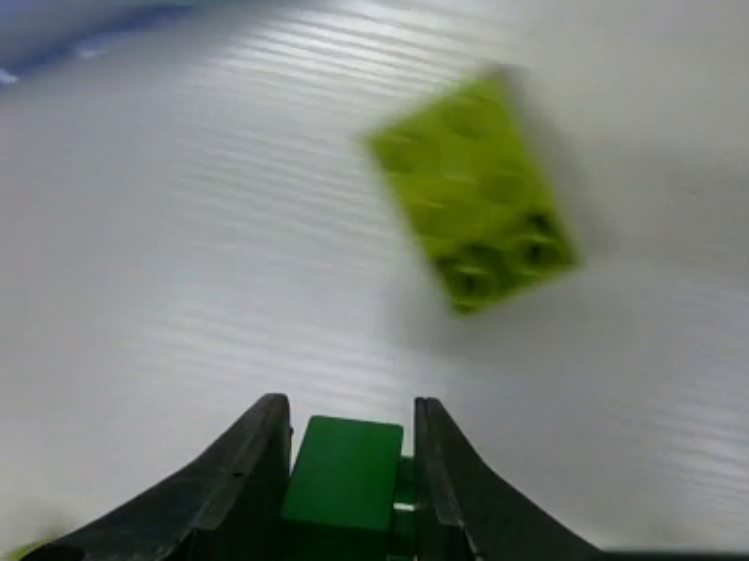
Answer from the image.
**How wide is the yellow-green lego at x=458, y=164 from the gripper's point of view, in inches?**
1.2 in.

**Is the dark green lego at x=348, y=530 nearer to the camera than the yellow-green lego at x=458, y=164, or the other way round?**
The dark green lego.

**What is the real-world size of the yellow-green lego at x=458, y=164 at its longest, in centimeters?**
4.5 cm.

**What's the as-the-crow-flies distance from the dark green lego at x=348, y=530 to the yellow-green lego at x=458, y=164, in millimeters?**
84 mm.

